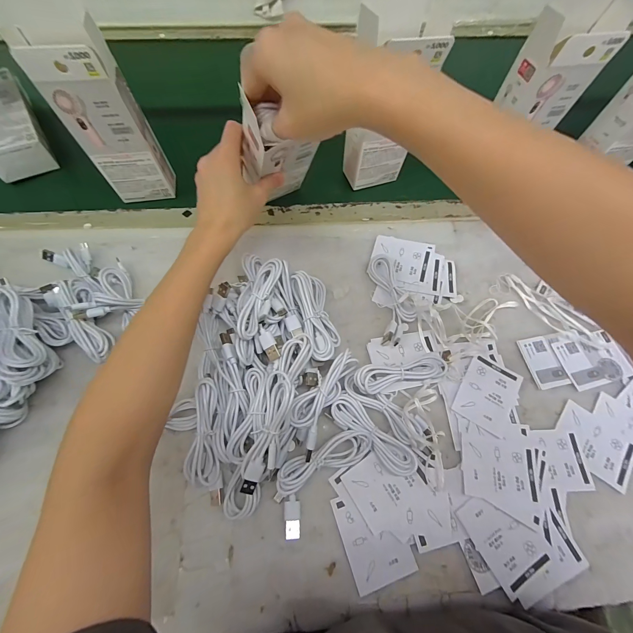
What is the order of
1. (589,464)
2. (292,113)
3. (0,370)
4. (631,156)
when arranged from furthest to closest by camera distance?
(631,156), (589,464), (0,370), (292,113)

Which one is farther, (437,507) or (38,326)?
(38,326)

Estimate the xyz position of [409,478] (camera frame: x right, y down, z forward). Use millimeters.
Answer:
(85, 150, 271)

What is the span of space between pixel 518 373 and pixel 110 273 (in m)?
0.459

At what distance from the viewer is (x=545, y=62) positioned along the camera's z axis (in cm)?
29.0

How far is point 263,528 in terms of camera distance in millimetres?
258

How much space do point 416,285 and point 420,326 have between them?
5.4cm

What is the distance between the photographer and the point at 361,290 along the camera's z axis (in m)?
0.347

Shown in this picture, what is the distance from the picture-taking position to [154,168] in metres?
0.365

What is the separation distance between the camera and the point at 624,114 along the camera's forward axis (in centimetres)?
34.7

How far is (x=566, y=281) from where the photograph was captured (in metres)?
0.162

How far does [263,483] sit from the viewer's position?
10.67 inches

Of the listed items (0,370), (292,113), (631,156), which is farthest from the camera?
(631,156)

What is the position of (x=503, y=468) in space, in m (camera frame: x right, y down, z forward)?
(0.174, 0.142, 0.274)

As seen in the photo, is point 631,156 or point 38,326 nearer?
point 38,326

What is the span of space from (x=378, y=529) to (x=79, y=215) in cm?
50.6

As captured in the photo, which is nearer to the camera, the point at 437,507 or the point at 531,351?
the point at 437,507

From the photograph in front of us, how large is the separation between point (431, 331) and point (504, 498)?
0.164 metres

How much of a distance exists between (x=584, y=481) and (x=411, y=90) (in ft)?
1.179

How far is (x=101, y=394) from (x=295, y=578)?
21.3 cm

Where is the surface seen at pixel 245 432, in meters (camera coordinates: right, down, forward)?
(-0.062, 0.102, 0.258)

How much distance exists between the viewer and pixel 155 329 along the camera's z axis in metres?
0.210

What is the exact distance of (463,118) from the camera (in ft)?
0.472
